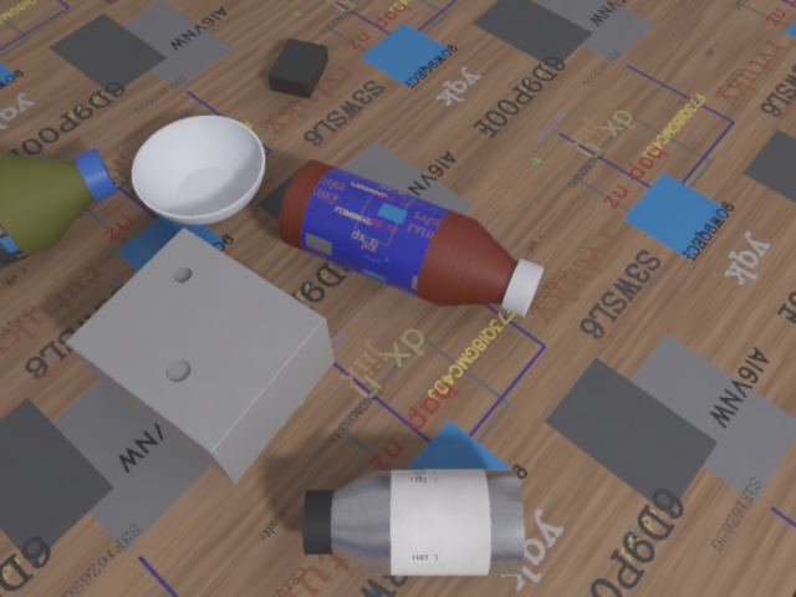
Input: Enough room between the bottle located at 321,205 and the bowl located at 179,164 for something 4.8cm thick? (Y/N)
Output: N.
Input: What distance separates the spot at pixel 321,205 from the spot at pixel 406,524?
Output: 18.0cm.
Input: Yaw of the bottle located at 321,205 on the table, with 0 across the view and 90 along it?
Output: 25°.
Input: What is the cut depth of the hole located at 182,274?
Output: 0.5cm.
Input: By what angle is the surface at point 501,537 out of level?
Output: 30°.
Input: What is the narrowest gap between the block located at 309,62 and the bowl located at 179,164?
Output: 6.1cm.
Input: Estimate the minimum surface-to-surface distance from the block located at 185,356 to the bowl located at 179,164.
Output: 2.2cm.
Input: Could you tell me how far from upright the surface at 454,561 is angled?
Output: 30°.
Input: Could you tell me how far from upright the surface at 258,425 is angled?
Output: 0°.
